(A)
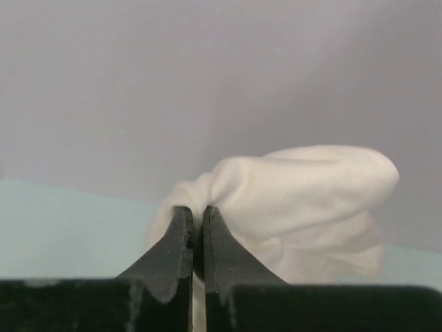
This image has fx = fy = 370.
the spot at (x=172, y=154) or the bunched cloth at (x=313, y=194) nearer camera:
The bunched cloth at (x=313, y=194)
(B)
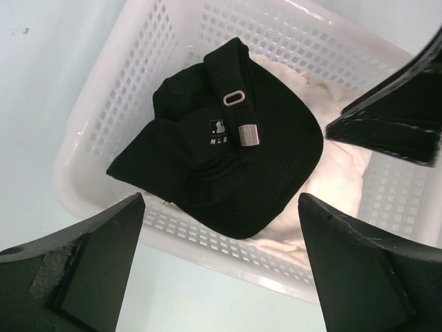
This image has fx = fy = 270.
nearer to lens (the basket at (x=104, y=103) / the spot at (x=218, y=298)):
The basket at (x=104, y=103)
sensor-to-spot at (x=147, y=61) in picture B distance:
26.7 cm
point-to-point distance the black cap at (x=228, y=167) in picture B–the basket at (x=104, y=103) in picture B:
11.9 cm
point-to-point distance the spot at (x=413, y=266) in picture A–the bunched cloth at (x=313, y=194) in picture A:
54.3 cm
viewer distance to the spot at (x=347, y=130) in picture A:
48.1 cm
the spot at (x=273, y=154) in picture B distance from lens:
27.1 cm
